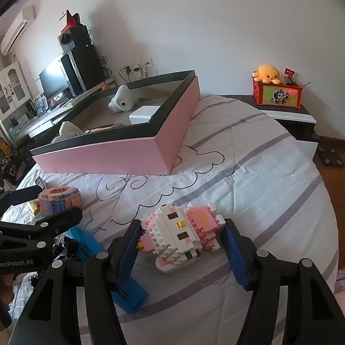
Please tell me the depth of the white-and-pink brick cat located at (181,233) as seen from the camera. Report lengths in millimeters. 91 millimeters
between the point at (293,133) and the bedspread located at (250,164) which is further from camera the point at (293,133)
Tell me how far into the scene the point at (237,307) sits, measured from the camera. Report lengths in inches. 2.6 inches
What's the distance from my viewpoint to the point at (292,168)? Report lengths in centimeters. 12.7 centimeters
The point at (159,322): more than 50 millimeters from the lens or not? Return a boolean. true
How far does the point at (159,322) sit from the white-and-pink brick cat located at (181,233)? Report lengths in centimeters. 6.2 centimeters
